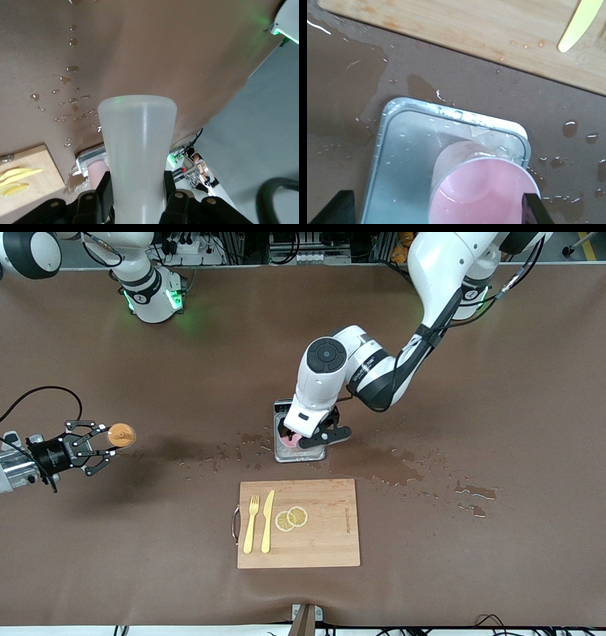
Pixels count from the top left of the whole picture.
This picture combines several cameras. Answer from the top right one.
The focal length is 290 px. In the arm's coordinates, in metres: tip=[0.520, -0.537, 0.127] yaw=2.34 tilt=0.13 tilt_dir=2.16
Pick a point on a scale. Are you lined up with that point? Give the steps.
Scale: pixel (403, 170)
Going straight down, the gripper lands at: (434, 179)
Gap right in the image ~ -0.027 m
Gap up in the image ~ -0.012 m (as if seen from straight overhead; perspective puts the point's pixel above the landing spot)
Image right, in the arm's axes = (cos(yaw), sin(yaw)) = (cos(2.34), sin(2.34)) = (-0.696, 0.718)
Image up, in the arm's axes = (-sin(yaw), cos(yaw)) = (-0.718, -0.696)
Move = gap right * image right + gap up * image up = -0.027 * (-0.696, 0.718) + (-0.012) * (-0.718, -0.696) = (0.027, -0.011) m
Target = tip + move = (0.520, -0.537) + (0.027, -0.011) = (0.547, -0.548) m
Distance to move = sqrt(0.027**2 + (-0.011)**2) = 0.029 m
Lined up (within 0.02 m)? 0.029 >= 0.02, so no
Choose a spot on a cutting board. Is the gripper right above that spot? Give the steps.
Cutting board: pixel (440, 2)
Going straight down, the gripper lands at: (434, 179)
Gap right in the image ~ 0.013 m
Gap up in the image ~ 0.144 m
Image right, in the arm's axes = (cos(yaw), sin(yaw)) = (cos(2.34), sin(2.34)) = (-0.696, 0.718)
Image up, in the arm's axes = (-sin(yaw), cos(yaw)) = (-0.718, -0.696)
Move = gap right * image right + gap up * image up = 0.013 * (-0.696, 0.718) + 0.144 * (-0.718, -0.696) = (-0.112, -0.091) m
Target = tip + move = (0.520, -0.537) + (-0.112, -0.091) = (0.408, -0.628) m
Distance to move = sqrt((-0.112)**2 + (-0.091)**2) = 0.144 m
Lined up (within 0.02 m)? 0.144 >= 0.02, so no
